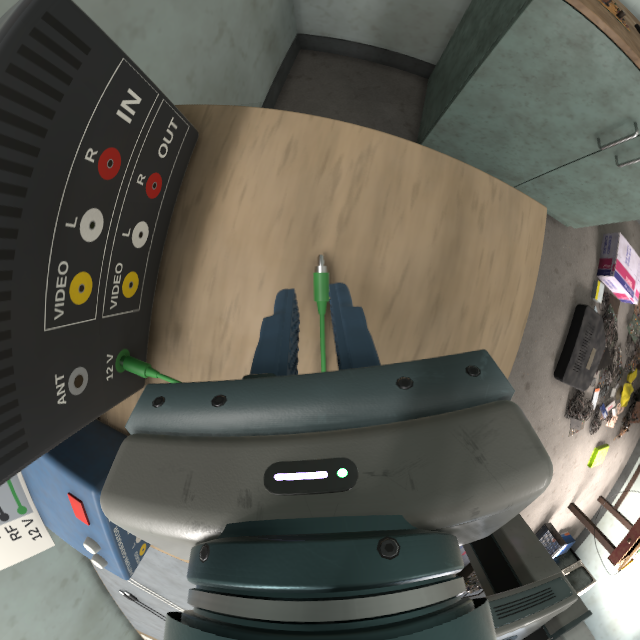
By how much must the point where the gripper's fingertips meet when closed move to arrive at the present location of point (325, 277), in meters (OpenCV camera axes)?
(0.008, -0.022, 0.053)

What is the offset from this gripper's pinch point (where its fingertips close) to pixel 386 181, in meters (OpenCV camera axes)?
(0.060, -0.107, 0.051)

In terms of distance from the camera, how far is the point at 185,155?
198 mm

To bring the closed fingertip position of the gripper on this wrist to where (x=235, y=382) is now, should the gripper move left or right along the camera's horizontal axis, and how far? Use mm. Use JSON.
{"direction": "left", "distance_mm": 21}

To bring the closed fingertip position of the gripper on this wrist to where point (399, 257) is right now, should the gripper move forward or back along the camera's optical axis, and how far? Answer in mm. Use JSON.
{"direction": "forward", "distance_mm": 60}

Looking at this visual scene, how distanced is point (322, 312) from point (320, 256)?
4.4 centimetres

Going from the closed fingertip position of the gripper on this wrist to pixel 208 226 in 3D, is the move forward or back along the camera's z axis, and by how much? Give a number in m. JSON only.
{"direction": "forward", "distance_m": 0.059}

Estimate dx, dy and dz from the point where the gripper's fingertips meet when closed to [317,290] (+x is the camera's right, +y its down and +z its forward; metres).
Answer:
(0.002, -0.012, 0.054)

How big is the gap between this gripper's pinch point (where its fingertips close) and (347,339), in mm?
58

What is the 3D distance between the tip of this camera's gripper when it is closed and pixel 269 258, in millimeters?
83

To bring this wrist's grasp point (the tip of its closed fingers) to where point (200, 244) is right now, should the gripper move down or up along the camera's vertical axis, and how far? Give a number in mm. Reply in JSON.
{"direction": "up", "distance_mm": 55}

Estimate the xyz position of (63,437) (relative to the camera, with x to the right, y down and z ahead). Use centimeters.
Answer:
(-17.7, 8.1, 12.4)

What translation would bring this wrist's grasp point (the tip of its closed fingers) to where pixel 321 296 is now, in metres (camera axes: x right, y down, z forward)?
(0.005, -0.007, 0.054)

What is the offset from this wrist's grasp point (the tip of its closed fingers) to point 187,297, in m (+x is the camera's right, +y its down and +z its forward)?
(-0.115, -0.009, 0.068)

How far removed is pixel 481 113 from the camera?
0.54 metres

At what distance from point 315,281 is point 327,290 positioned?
0.01 metres

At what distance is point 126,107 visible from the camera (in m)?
0.11

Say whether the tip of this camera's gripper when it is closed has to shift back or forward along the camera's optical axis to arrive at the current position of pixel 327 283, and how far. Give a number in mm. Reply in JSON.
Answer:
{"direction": "forward", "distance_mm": 55}

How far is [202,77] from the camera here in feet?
1.42
